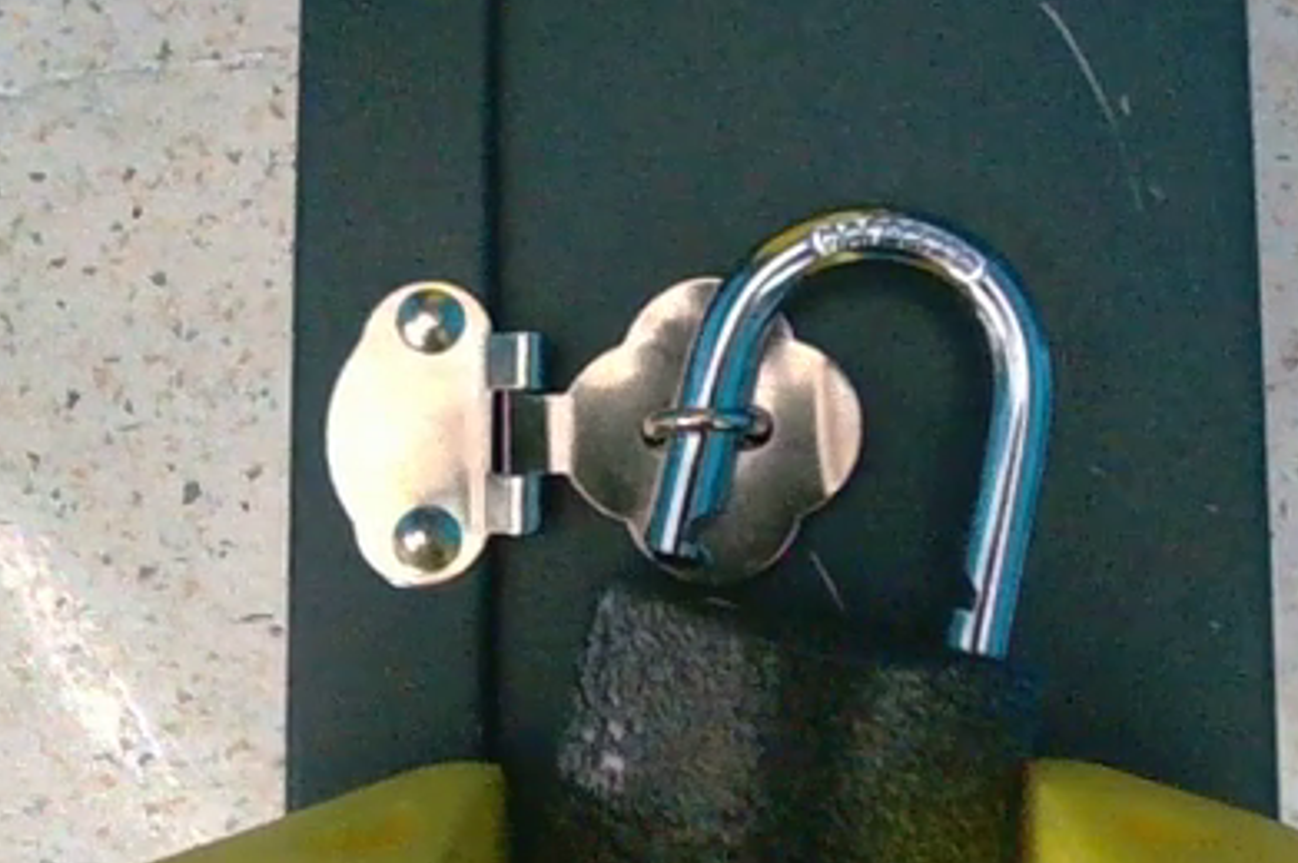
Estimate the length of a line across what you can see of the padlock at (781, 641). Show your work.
Physical span ≈ 2.7 cm
Edges: (594, 619), (1010, 669)
Span in pixels = √((1010 - 594)² + (669 - 619)²) = 419 px
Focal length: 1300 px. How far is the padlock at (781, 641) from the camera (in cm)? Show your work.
Distance = focal length × physical span / span in pixels = 1300 × 2.7 / 419 = 8.4 cm
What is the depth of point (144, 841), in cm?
22.3
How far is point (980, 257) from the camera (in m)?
0.093
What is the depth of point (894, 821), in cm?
8.1
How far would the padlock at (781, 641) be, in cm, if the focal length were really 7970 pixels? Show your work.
Distance = focal length × physical span / span in pixels = 7970 × 2.7 / 419 = 51.4 cm
